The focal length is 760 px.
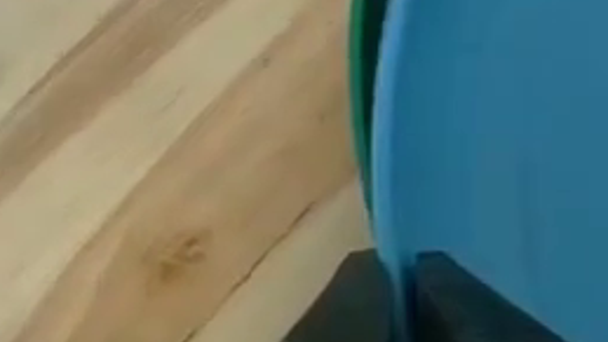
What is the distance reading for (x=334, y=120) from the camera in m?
0.20

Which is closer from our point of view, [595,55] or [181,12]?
[595,55]

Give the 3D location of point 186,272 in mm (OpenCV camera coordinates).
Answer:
(-30, 26, 200)

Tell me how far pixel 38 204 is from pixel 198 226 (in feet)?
0.15

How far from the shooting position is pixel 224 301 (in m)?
0.20

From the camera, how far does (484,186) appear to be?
12.8 centimetres

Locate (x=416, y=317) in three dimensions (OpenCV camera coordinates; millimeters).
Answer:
(14, 18, 92)

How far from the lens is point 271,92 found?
20.4 cm

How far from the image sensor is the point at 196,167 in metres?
0.20

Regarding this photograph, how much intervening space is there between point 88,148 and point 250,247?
55 millimetres

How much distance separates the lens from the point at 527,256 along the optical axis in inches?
5.10

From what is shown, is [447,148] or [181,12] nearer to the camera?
[447,148]

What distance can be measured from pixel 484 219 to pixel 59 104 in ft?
0.45

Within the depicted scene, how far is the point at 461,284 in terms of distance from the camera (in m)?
0.09

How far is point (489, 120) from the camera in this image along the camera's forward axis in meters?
0.13

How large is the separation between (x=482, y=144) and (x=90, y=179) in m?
0.12

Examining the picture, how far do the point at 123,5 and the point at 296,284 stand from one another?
94 mm

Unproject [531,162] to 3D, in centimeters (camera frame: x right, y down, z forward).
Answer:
(4.0, -0.1, 13.1)

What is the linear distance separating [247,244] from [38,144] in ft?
0.22

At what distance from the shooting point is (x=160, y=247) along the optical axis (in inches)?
7.99
